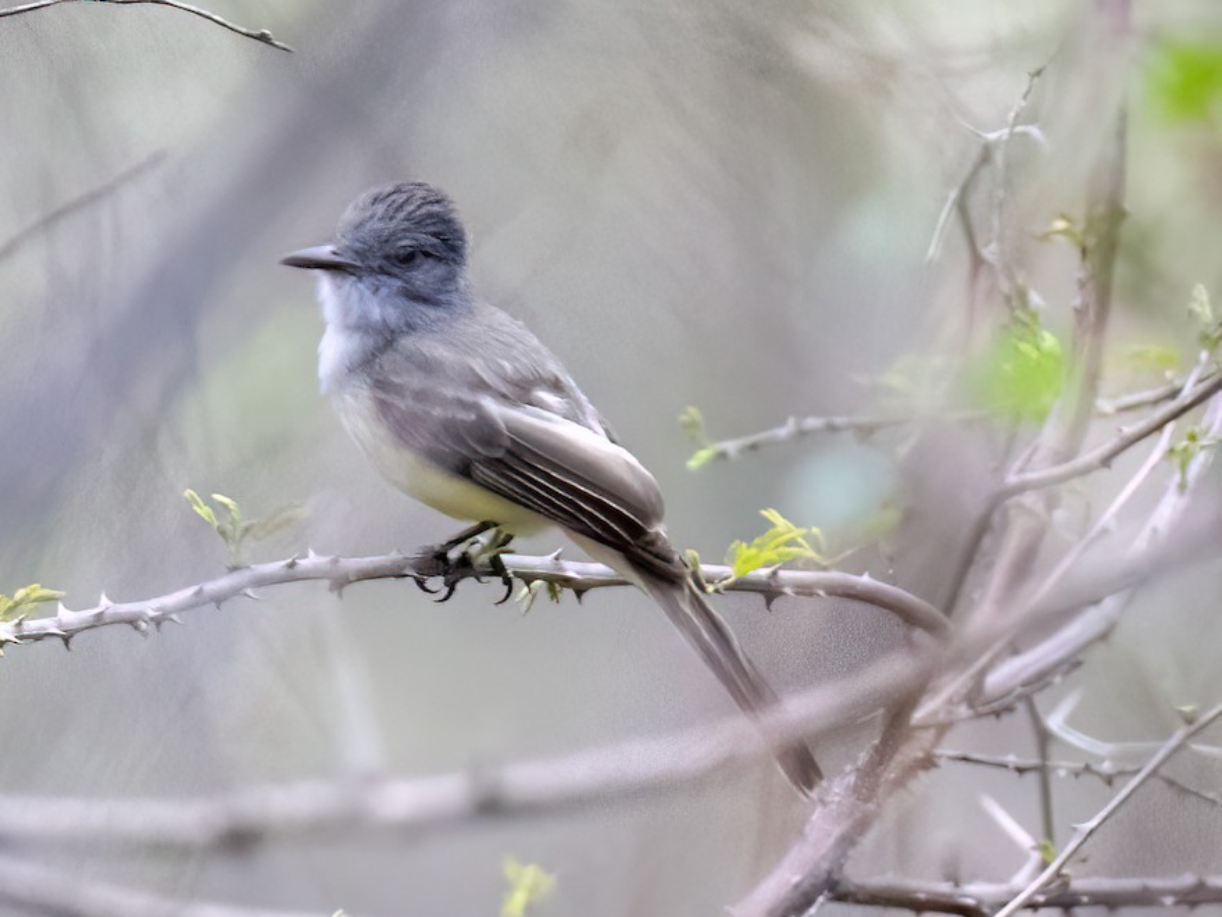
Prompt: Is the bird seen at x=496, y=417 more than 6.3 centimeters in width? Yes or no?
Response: No.

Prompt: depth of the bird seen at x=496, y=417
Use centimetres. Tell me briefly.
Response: I'd say 56.1 centimeters.

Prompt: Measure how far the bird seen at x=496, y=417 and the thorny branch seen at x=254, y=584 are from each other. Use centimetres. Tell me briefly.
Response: Estimated: 13.1 centimeters.

